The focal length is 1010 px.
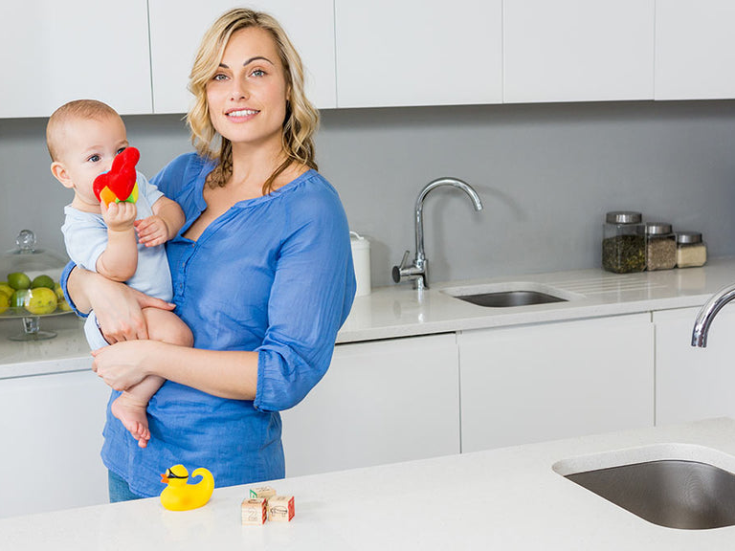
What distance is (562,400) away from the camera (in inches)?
114

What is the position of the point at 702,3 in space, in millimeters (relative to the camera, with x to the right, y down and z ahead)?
(1078, -875, 3205)

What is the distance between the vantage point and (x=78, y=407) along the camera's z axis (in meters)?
2.50

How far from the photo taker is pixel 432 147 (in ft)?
10.9

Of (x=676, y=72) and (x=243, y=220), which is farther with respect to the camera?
(x=676, y=72)

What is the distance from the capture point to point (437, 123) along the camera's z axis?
3.32 metres

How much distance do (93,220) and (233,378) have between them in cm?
41

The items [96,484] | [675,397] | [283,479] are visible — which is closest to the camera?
[283,479]

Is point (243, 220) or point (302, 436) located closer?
point (243, 220)

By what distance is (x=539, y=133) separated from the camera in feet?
11.3

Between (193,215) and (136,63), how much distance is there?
955mm

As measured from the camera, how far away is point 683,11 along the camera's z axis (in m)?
3.19

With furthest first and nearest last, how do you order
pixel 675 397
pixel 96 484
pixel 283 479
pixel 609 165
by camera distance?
pixel 609 165 → pixel 675 397 → pixel 96 484 → pixel 283 479

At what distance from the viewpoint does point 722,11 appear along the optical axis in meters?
3.23

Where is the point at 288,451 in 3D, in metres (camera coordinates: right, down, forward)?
(-0.21, 0.46, 2.65)

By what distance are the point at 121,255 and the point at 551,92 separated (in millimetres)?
1732

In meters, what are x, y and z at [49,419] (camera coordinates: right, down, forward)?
(-0.78, 0.35, 2.48)

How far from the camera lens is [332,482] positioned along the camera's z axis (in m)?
1.60

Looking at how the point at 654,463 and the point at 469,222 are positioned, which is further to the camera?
the point at 469,222

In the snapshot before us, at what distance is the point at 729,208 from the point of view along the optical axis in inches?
148

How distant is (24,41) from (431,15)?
1.12 meters

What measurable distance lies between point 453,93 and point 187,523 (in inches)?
72.5

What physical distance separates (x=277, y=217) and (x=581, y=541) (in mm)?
739
